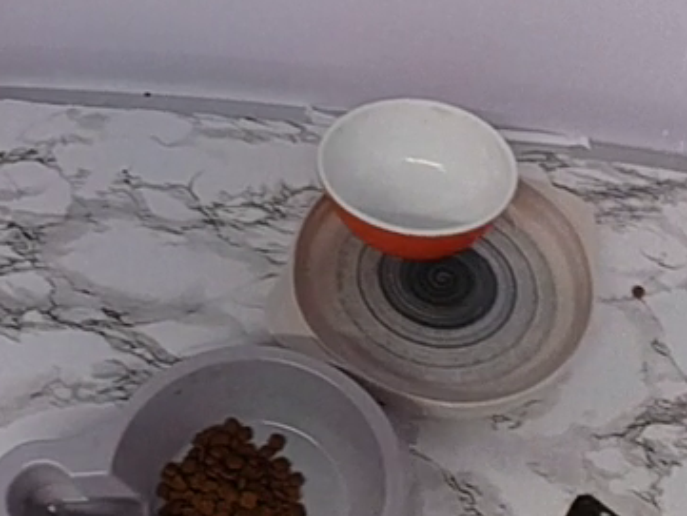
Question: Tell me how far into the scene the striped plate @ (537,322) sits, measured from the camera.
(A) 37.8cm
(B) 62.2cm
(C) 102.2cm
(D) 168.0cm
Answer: (A)

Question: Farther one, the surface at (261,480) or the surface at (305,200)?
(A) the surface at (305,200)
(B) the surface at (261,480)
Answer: (A)

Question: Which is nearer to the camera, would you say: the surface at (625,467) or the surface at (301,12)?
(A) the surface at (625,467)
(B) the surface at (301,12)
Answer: (A)

